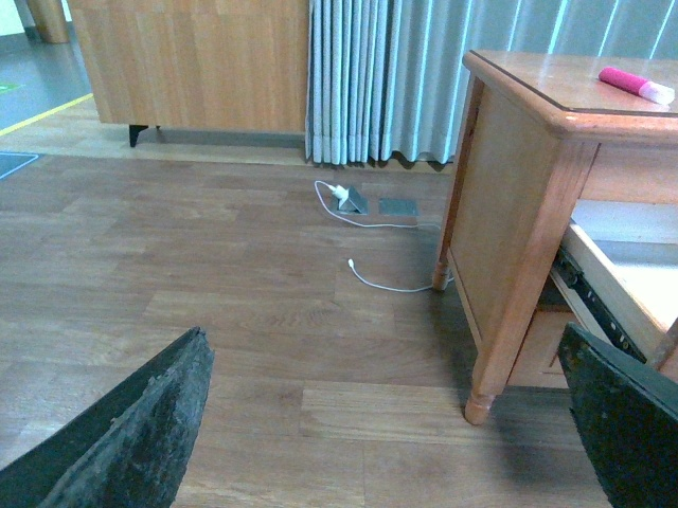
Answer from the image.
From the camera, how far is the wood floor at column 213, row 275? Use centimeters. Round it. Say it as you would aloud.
One hundred four centimetres.

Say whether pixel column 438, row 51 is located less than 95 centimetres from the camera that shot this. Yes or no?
No.

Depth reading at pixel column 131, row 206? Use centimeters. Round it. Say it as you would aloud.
One hundred thirty-one centimetres.

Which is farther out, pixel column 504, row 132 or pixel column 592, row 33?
Pixel column 592, row 33.

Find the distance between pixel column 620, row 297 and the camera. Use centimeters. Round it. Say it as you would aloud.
Thirty-nine centimetres.

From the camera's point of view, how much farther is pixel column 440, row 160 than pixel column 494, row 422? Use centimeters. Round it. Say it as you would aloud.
Ninety-nine centimetres.

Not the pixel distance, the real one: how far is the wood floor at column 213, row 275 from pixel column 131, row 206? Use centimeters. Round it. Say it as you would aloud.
Forty-eight centimetres.

